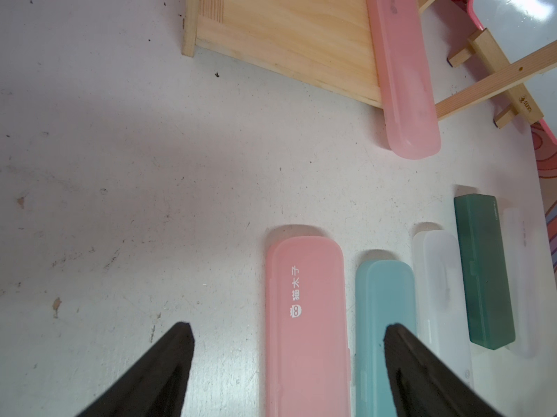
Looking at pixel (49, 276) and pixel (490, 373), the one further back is pixel (490, 373).
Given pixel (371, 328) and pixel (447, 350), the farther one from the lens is pixel (447, 350).
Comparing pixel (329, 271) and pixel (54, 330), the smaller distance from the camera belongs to pixel (54, 330).
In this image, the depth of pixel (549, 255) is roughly 45 cm.
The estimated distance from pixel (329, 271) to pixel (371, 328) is 8 cm.
